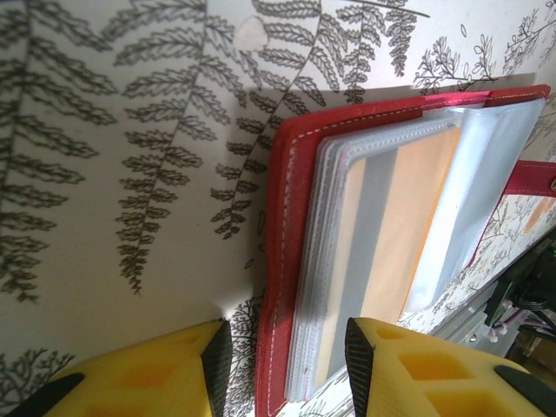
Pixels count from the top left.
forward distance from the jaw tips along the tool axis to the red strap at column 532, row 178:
10.0 cm
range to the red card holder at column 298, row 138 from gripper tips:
5.4 cm
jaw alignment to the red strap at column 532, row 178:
right by 13.3 cm, up by 0.8 cm
